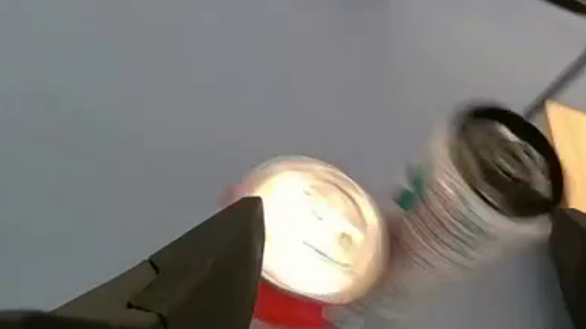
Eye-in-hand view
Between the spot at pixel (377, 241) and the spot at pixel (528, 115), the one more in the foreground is the spot at pixel (377, 241).
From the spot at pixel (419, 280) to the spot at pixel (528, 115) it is 0.306 metres.
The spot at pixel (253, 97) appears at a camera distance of 0.367 metres.
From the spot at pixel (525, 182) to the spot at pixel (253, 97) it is 0.227 metres.
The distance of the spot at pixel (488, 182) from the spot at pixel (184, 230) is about 0.184 metres.
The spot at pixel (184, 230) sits 0.299 metres from the camera.
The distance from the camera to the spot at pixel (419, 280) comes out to 0.217 metres.
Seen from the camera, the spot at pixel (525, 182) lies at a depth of 0.180 metres.
